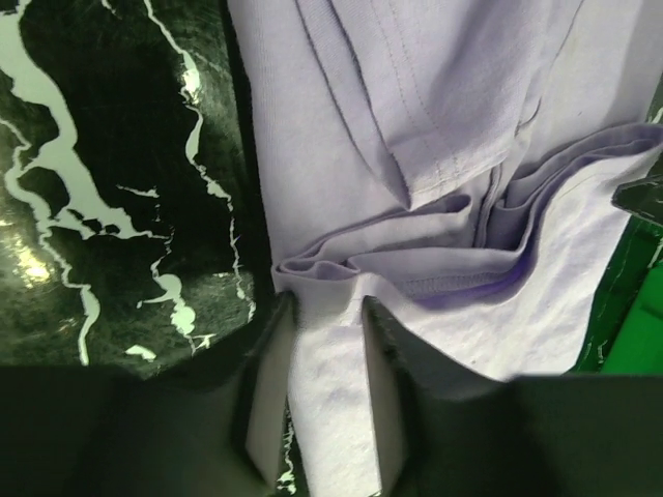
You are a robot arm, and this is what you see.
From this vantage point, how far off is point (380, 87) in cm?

Somewhere near 13.6 cm.

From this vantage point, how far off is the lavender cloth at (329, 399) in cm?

Somewhere near 19.2 cm.

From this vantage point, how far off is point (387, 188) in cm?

Somewhere near 16.1 cm.

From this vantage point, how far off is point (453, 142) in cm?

Somewhere near 13.9 cm.

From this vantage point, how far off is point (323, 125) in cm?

Somewhere near 13.9 cm.

